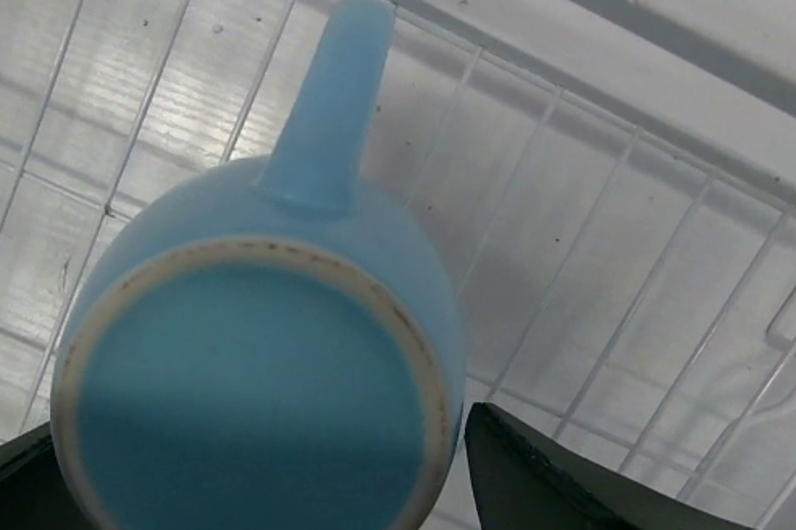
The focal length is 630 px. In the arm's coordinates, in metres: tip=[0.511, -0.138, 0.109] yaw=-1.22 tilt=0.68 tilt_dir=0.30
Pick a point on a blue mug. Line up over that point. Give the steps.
Blue mug: pixel (249, 416)
Going straight down, the gripper lands at: (293, 413)
Offset right in the image ≈ -0.006 m
Offset up in the image ≈ 0.018 m
Image right, in the arm's axes = (cos(yaw), sin(yaw)) = (cos(-1.22), sin(-1.22)) = (0.344, -0.939)
Image up, in the arm's axes = (-sin(yaw), cos(yaw)) = (0.939, 0.344)
Move = offset right × image right + offset up × image up = -0.006 × (0.344, -0.939) + 0.018 × (0.939, 0.344) = (0.015, 0.012) m
New position = tip + move = (0.511, -0.138) + (0.015, 0.012) = (0.526, -0.126) m
Length of the move = √(0.015² + 0.012²) = 0.019 m
Lined up before moving (within 0.02 m)? 0.019 < 0.02, so yes
